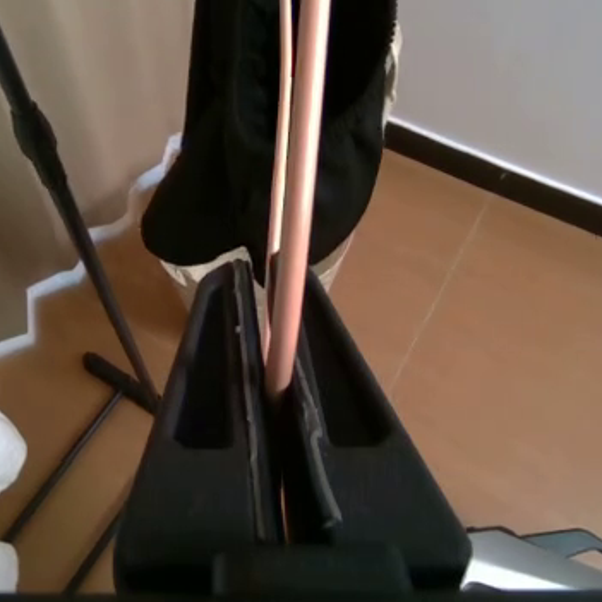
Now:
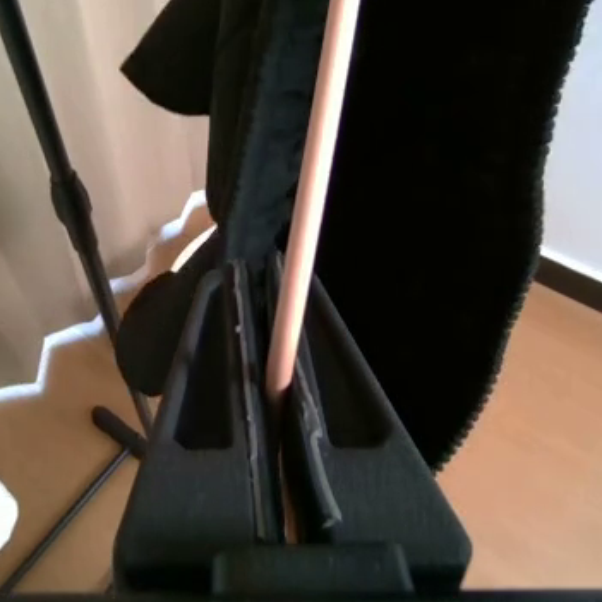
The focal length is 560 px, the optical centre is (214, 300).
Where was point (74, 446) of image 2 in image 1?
[68, 393]
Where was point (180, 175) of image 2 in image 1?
[157, 117]
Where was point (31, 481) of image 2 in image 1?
[29, 427]
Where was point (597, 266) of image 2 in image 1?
[574, 180]
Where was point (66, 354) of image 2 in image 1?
[50, 303]
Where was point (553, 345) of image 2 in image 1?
[532, 262]
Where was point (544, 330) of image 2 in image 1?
[523, 247]
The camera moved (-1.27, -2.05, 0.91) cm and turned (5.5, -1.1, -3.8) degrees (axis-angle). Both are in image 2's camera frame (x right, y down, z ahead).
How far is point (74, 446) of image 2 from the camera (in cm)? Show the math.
Same point in image 1: (68, 393)
Lens distortion: small
With the camera's turn undone = (68, 393) rotated by (-5.5, 1.1, 3.8) degrees = (69, 439)
Parallax in y = 439 − 446 = -7 px, too small to triangulate
Depth by eye ≈ 122.2 cm
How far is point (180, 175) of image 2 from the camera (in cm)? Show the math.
Same point in image 1: (157, 117)
Lens distortion: small
With the camera's turn undone = (157, 117) rotated by (-5.5, 1.1, 3.8) degrees = (179, 172)
Parallax in y = 172 − 175 = -3 px, too small to triangulate
Depth by eye ≈ 141.6 cm
